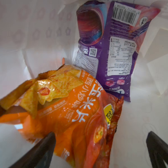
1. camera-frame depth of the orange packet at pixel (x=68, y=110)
about 131 millimeters
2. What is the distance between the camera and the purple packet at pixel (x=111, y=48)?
about 157 millimeters
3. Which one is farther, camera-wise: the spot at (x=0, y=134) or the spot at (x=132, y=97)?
the spot at (x=132, y=97)
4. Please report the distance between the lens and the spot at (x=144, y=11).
about 126 millimeters
